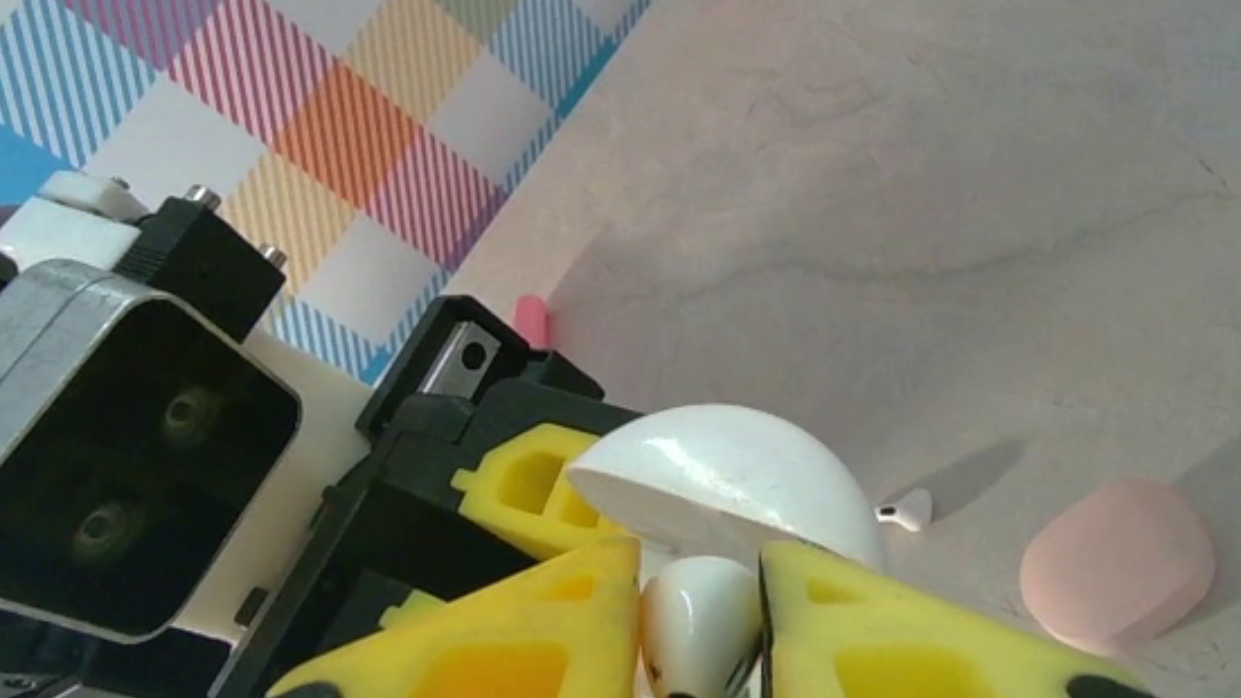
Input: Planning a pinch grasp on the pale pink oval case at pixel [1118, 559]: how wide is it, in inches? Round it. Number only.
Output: 2
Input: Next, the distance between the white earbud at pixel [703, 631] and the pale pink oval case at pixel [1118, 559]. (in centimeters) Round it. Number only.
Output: 24
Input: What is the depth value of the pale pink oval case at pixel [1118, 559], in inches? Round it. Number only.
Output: 11
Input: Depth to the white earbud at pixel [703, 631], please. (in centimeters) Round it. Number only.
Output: 8
